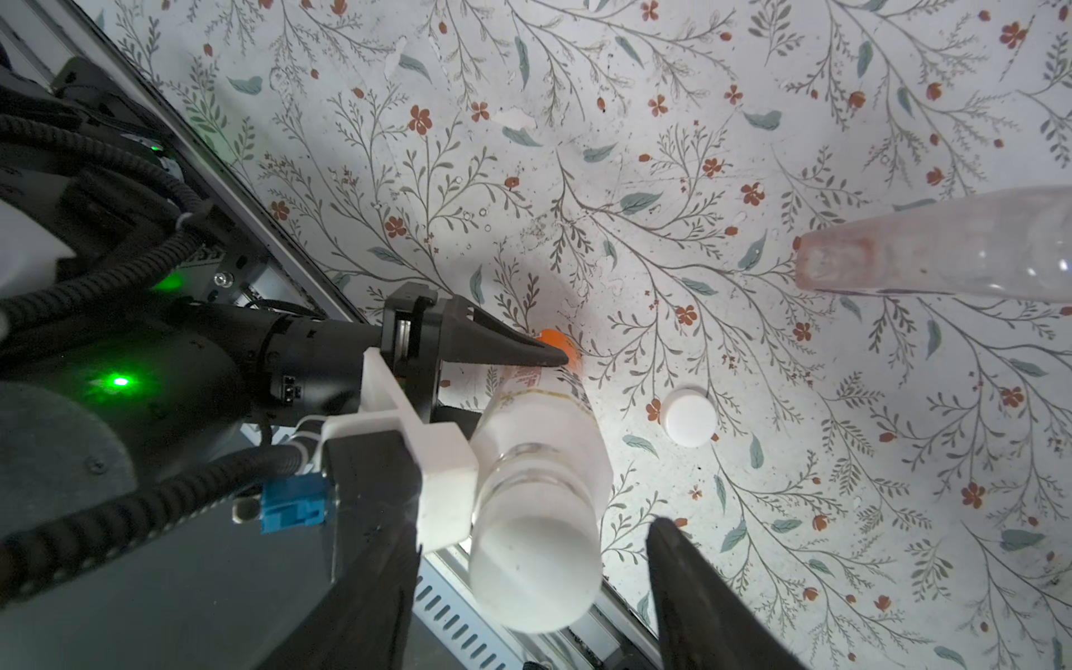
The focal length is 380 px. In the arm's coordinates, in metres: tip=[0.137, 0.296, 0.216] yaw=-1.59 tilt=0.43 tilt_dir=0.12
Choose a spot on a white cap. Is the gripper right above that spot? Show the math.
White cap: at (531, 572)
Spot straight below the gripper: (535, 522)
Offset right in the picture ≈ -0.001 m
Offset up in the picture ≈ -0.013 m
Picture right, in the arm's axes = (cos(yaw), sin(yaw)) = (cos(-1.59), sin(-1.59)) = (-0.019, -1.000)
Picture up, in the arm's axes = (-sin(yaw), cos(yaw)) = (1.000, -0.019)
Move = offset right · picture right + offset up · picture up = -0.001 · (-0.019, -1.000) + (-0.013) · (1.000, -0.019) = (-0.013, 0.001) m
Goal = tip + move = (0.137, 0.296) + (-0.013, 0.001) = (0.124, 0.297) m
Distance to move = √((-0.013)² + 0.001²) = 0.013 m
Lined up (within 0.02 m)? 0.013 < 0.02, so yes
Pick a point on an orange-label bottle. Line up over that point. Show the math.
Orange-label bottle: at (540, 418)
Spot straight below the gripper: (535, 522)
Offset right in the picture ≈ 0.000 m
Offset up in the picture ≈ 0.017 m
Picture right, in the arm's axes = (cos(yaw), sin(yaw)) = (cos(-1.59), sin(-1.59)) = (-0.019, -1.000)
Picture up, in the arm's axes = (-sin(yaw), cos(yaw)) = (1.000, -0.019)
Move = offset right · picture right + offset up · picture up = 0.000 · (-0.019, -1.000) + 0.017 · (1.000, -0.019) = (0.017, 0.000) m
Goal = tip + move = (0.137, 0.296) + (0.017, 0.000) = (0.154, 0.296) m
Distance to move = √(0.017² + 0.000²) = 0.017 m
Lined up to begin with (within 0.02 m)? 0.017 < 0.02, so yes
